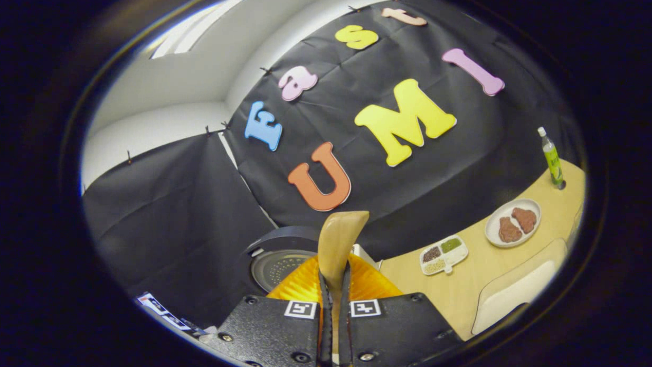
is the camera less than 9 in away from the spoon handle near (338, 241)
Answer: yes
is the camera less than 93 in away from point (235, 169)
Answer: yes
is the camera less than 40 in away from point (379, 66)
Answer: yes
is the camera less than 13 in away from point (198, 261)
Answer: no
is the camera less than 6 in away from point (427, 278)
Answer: no
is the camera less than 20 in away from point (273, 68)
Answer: no
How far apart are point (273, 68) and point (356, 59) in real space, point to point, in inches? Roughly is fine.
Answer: 21
